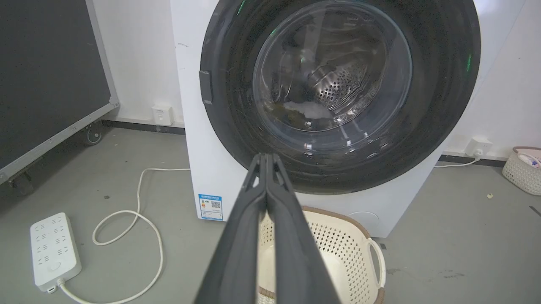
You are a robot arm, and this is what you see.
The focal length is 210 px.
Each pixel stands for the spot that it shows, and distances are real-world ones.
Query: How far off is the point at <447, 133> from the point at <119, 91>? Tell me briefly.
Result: Roughly 1.320 meters in a straight line.
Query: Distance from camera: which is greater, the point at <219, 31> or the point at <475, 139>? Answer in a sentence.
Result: It would be the point at <475, 139>.
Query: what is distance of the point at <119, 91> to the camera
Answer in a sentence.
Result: Its depth is about 1.048 meters.
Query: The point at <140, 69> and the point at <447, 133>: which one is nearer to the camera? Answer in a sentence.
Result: The point at <447, 133> is closest.
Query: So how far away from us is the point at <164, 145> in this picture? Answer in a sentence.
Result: It's about 1.060 meters away.
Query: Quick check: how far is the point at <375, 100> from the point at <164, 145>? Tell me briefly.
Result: Roughly 0.989 meters.
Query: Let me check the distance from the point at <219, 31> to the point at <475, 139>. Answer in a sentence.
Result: I get 1.349 meters.
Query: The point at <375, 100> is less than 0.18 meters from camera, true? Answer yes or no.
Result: no
